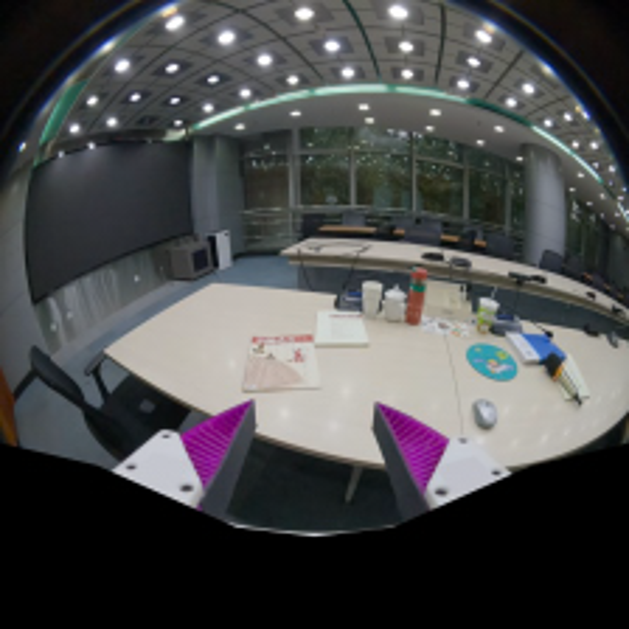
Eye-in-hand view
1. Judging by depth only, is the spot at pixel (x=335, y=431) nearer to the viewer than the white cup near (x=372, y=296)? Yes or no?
Yes.
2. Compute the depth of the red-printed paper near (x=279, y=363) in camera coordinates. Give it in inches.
~29.2 inches.
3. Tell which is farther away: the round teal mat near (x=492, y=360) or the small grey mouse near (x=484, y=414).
The round teal mat.
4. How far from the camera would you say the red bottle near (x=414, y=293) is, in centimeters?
~89.7 centimeters.
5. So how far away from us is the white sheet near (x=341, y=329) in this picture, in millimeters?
~906 millimeters.
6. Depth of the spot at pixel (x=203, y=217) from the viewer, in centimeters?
~443.6 centimeters.
